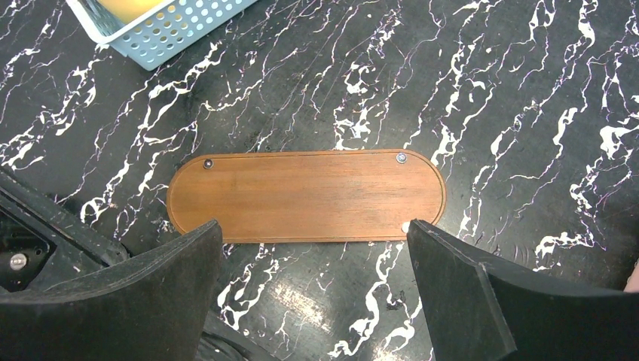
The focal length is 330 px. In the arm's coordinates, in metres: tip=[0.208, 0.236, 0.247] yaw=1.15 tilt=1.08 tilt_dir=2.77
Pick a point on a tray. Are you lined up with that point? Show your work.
Tray: at (302, 181)
Spot straight below the gripper: (332, 239)
Offset right in the image ≈ -0.032 m
Offset up in the image ≈ 0.064 m
Image right, in the arm's axes = (cos(yaw), sin(yaw)) = (cos(1.15), sin(1.15)) = (0.408, 0.913)
Image up, in the arm's axes = (-sin(yaw), cos(yaw)) = (-0.913, 0.408)
Move = offset right * image right + offset up * image up = -0.032 * (0.408, 0.913) + 0.064 * (-0.913, 0.408) = (-0.071, -0.003) m
Goal = tip + move = (0.208, 0.236) + (-0.071, -0.003) = (0.137, 0.233) m
Length of the move = sqrt((-0.071)^2 + (-0.003)^2) = 0.071 m
Lined up (within 0.02 m)? 0.071 >= 0.02, so no
